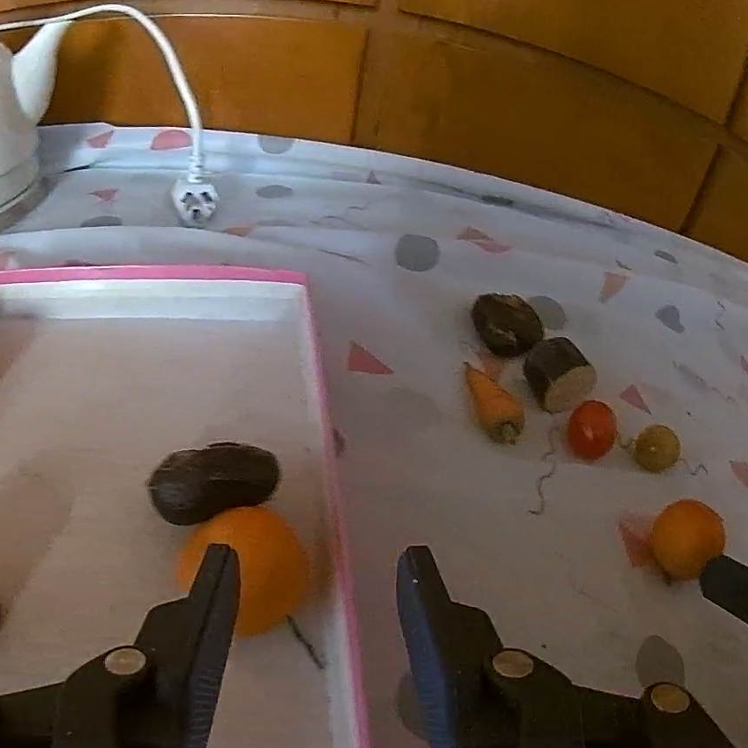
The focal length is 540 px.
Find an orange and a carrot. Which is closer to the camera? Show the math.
Orange: pixel (273, 559), depth ≈ 15.3 cm
Carrot: pixel (497, 409), depth ≈ 24.6 cm
Comparison: 15.3 < 24.6
Answer: orange
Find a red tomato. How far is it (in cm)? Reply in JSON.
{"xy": [594, 420], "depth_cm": 24.4}
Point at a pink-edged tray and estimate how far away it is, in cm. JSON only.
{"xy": [127, 365], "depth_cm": 24.7}
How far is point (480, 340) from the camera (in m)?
0.309
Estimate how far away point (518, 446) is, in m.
0.251
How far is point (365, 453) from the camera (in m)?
0.232
